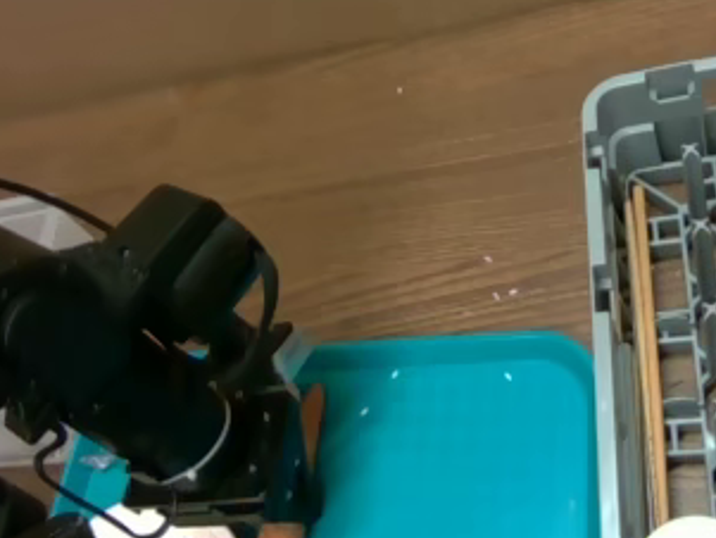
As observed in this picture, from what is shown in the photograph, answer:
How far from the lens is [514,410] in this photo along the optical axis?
0.495 m

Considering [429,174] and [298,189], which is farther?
[298,189]

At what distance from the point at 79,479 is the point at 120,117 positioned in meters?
0.404

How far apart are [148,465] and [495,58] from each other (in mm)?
445

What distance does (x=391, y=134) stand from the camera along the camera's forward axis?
675 millimetres

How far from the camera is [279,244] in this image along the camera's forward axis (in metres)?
0.668

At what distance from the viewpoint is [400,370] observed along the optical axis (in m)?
0.549

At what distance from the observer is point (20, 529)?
2.041 feet

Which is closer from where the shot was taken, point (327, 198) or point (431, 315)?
point (431, 315)

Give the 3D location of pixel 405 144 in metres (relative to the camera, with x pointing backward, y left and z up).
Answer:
(-0.663, -0.043, 0.107)

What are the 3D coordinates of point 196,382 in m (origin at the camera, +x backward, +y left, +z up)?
(-0.408, 0.080, -0.058)

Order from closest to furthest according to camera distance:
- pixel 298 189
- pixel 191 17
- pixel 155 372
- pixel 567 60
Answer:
1. pixel 155 372
2. pixel 567 60
3. pixel 298 189
4. pixel 191 17

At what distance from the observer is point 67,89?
89.9 centimetres

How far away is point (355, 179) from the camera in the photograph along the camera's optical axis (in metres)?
0.668

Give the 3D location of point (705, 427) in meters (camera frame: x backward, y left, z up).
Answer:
(-0.419, -0.199, -0.091)

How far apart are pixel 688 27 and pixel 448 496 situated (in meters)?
0.412

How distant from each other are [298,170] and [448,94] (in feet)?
0.489

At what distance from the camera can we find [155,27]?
0.790 meters

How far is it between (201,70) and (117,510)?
0.451m

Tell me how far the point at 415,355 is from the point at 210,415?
0.174 metres

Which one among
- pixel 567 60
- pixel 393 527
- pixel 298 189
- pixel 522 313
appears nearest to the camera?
pixel 393 527

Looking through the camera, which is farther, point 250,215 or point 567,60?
point 250,215

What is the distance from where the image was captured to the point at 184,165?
775mm
